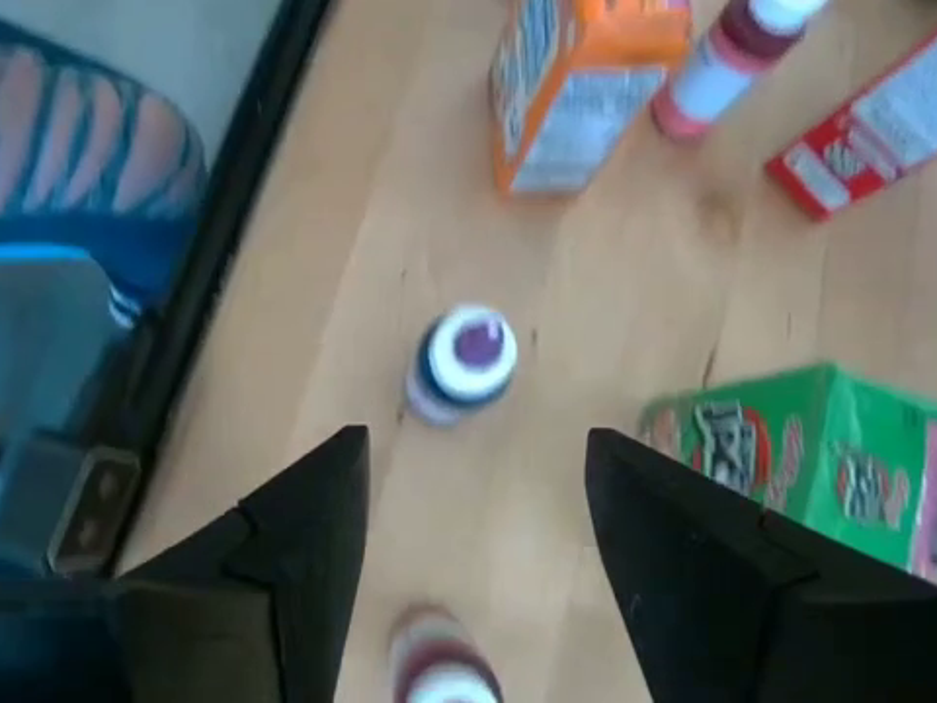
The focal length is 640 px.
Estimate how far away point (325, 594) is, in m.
0.076
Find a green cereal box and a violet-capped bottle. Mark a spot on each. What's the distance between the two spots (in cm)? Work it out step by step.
Green cereal box: at (799, 459), depth: about 18.8 cm
Violet-capped bottle: at (467, 362), depth: about 20.0 cm
Gap in the image plane: about 10.2 cm
Depth gap = 20.0 - 18.8 = 1.2 cm
Total distance = sqrt(gap in the image plane^2 + depth gap^2) = sqrt(10.2^2 + 1.2^2) = 10.3 cm
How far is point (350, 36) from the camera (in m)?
0.332
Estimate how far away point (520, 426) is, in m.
0.297
